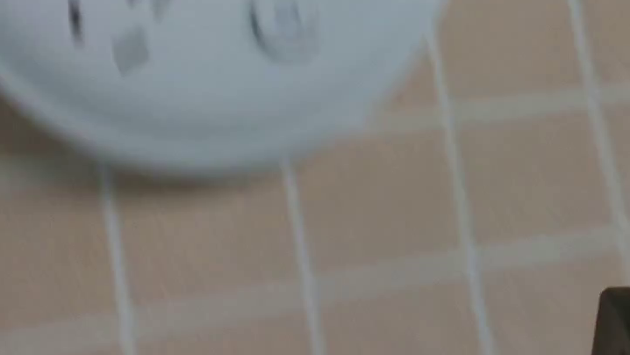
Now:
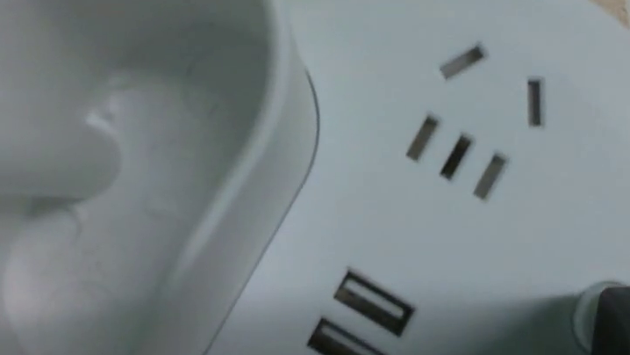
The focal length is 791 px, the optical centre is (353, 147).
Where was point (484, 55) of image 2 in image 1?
out of view
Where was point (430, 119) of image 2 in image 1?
out of view
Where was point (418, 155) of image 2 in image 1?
out of view
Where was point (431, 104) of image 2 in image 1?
out of view
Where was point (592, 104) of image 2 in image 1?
out of view
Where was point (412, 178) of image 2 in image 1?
out of view
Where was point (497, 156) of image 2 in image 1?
out of view
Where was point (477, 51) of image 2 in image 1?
out of view
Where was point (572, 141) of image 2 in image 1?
out of view
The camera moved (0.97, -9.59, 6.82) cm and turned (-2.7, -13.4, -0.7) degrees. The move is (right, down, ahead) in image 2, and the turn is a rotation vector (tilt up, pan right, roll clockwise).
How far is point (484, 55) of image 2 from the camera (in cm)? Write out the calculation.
Same point in image 1: out of view, so can't triangulate
Depth ≈ 12.2 cm
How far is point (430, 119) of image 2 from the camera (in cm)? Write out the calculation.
Same point in image 1: out of view, so can't triangulate
Depth ≈ 12.2 cm
